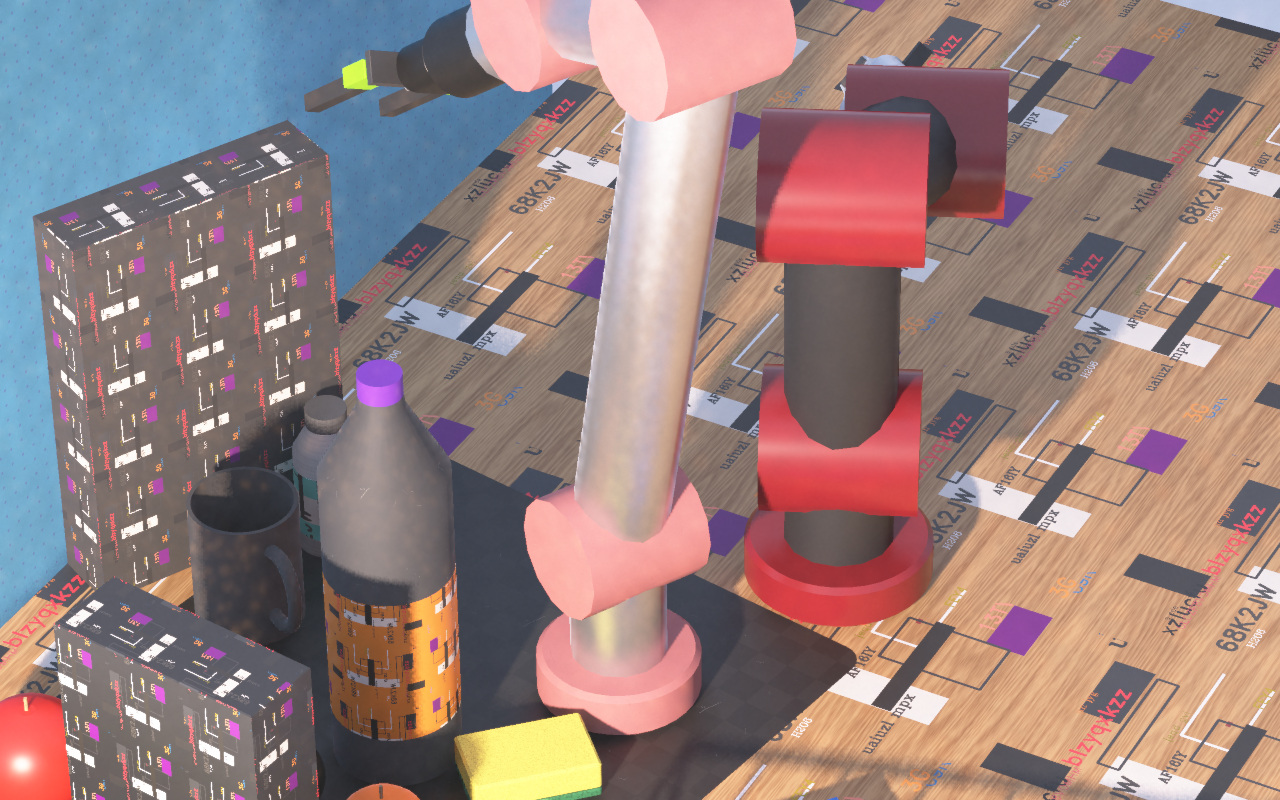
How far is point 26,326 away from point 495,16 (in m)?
0.721

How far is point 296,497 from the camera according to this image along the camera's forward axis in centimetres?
333.6

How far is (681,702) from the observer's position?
3285 millimetres

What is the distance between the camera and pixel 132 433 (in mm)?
3336

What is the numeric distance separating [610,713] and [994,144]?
463 mm

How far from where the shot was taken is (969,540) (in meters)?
3.451

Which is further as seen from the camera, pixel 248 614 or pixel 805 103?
pixel 805 103

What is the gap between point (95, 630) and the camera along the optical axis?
9.876ft

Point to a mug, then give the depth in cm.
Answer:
(247, 553), 331.3 cm

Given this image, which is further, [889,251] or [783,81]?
[783,81]

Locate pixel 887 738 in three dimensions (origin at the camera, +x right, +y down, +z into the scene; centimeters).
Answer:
(16.8, 23.0, 327.7)

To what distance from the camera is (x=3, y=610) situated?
3.822 meters

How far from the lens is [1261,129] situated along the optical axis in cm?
387.6

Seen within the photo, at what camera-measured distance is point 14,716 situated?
125.47 inches

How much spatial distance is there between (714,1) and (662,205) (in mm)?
157

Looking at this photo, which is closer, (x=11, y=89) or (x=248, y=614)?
(x=248, y=614)

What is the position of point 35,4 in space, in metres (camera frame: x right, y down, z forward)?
(-0.451, -0.295, 3.608)

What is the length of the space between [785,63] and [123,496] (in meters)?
0.683

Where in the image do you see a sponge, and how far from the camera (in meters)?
(530,761), 3.219 meters
